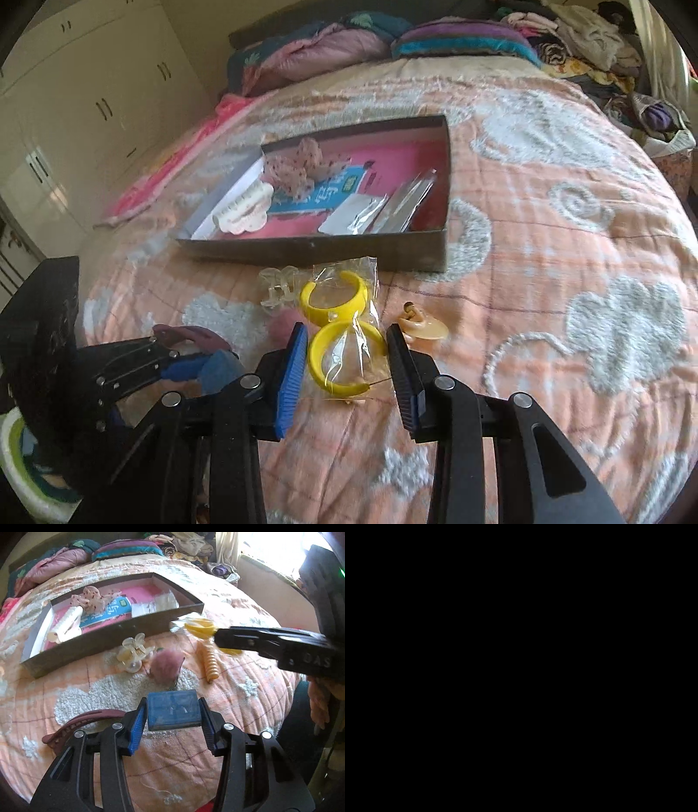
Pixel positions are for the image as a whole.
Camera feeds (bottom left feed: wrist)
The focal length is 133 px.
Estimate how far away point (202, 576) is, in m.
0.452
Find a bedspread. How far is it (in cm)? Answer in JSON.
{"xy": [248, 687], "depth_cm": 16.7}
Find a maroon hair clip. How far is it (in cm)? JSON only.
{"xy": [84, 721], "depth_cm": 9.9}
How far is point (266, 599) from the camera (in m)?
1.117
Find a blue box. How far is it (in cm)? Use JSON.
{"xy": [174, 712], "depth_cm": 9.6}
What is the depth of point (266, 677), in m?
0.183
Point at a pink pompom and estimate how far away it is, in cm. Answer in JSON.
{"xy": [167, 665], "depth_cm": 14.0}
